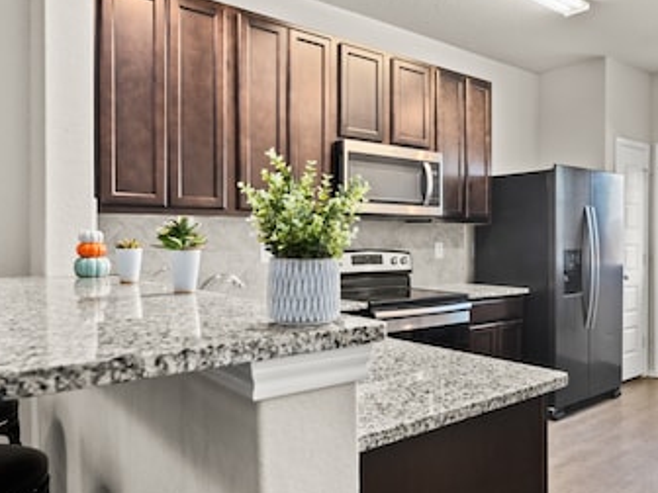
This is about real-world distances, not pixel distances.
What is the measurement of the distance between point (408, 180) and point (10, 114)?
2.04 meters

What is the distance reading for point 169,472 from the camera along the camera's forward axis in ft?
3.70

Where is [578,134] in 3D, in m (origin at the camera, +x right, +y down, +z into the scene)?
(2.13, -0.97, 4.67)

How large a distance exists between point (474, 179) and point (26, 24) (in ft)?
8.87

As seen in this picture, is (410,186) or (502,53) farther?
(502,53)

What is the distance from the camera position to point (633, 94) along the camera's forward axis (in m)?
4.67

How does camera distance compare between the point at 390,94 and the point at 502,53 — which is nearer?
the point at 390,94

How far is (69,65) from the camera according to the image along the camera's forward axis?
8.62 ft

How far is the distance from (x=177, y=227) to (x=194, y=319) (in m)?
0.88

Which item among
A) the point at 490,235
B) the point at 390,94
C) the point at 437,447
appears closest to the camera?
the point at 437,447

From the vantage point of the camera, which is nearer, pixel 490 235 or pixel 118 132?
pixel 118 132

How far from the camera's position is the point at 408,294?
3602 millimetres

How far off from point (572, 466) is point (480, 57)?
3285mm

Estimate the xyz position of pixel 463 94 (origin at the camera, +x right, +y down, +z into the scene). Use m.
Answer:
(0.96, -1.07, 4.03)

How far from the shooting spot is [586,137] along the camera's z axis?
459 centimetres

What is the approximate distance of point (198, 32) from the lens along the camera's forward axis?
2990 mm

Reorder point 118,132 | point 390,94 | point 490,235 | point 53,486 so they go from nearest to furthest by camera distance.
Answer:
point 53,486 < point 118,132 < point 390,94 < point 490,235

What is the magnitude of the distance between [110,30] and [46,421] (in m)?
1.65

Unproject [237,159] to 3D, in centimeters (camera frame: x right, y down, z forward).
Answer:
(-43, -43, 308)

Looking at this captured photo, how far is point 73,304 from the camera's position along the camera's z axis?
119cm

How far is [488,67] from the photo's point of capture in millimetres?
4751

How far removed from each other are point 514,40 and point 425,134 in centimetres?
118

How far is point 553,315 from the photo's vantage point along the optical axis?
12.5ft
